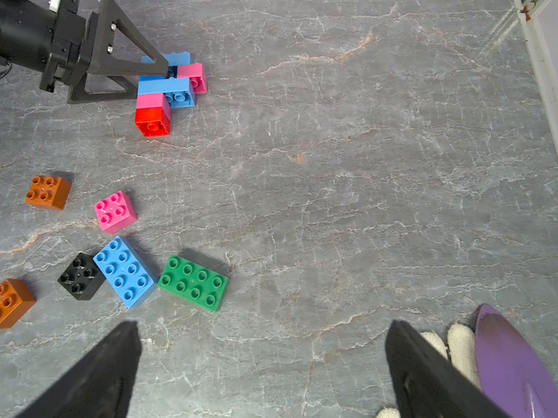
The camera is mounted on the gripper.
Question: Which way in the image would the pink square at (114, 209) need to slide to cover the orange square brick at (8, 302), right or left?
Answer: Left

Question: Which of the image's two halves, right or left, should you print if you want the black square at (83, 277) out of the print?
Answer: Right

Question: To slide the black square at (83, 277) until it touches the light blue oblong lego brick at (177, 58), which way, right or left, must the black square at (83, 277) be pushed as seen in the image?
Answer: Right

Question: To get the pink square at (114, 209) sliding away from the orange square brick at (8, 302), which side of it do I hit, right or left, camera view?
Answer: Left

